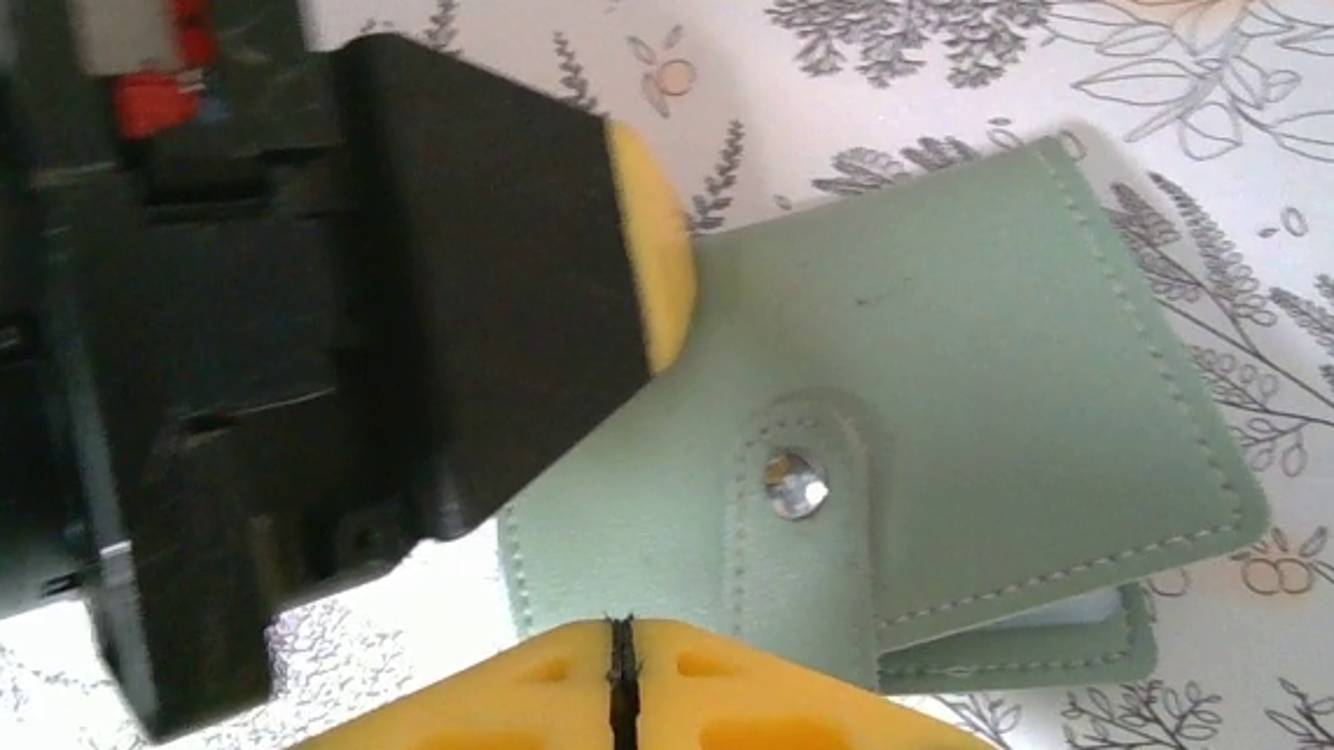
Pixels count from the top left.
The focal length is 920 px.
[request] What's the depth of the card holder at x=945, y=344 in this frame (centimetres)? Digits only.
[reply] 13.9
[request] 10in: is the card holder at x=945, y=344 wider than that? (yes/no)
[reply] No
